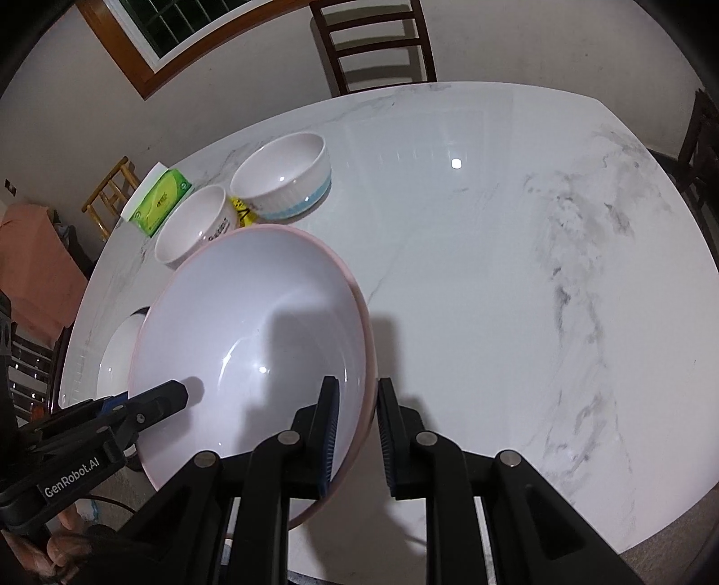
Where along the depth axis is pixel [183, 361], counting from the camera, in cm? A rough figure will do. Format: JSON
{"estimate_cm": 16}
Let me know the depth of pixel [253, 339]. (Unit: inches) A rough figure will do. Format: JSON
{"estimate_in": 7}
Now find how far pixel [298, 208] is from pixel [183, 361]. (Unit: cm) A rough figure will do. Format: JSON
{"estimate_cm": 19}
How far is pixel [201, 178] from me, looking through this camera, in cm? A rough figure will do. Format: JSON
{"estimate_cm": 45}
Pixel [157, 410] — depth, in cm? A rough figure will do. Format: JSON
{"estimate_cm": 12}
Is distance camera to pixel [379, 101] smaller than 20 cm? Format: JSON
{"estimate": false}
